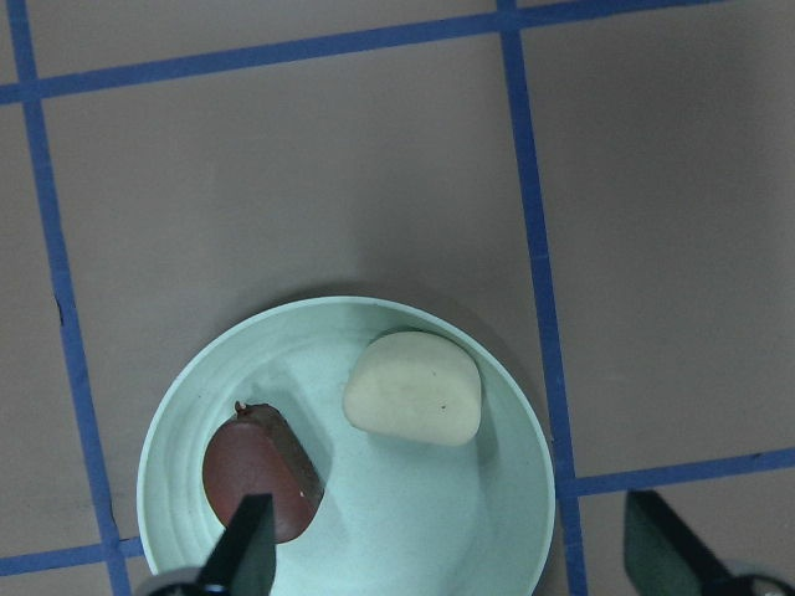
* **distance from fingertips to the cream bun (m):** 0.09
